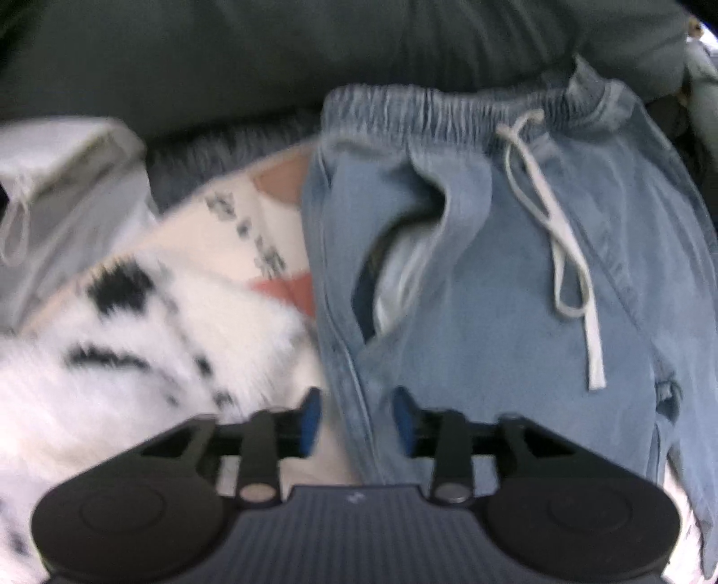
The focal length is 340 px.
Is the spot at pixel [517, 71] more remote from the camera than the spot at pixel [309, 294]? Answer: Yes.
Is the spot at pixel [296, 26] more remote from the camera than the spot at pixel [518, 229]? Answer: No.
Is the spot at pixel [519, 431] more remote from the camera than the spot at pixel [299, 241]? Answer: No.
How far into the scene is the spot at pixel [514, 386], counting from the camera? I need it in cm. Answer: 19.5 cm.
